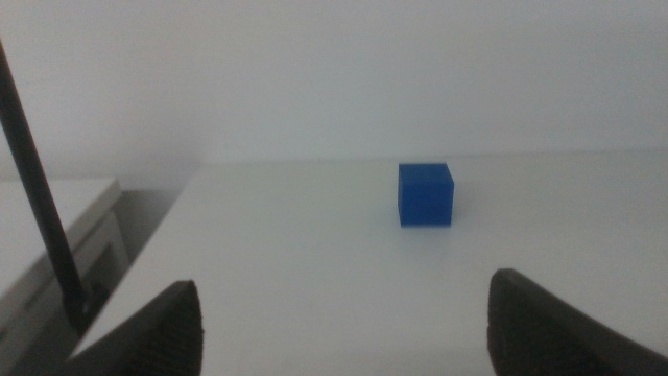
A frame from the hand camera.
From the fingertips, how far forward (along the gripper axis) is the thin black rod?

29.5 centimetres

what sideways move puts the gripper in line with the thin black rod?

left: 27.2 centimetres

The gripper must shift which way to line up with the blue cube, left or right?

right

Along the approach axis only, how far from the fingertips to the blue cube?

34.2 centimetres

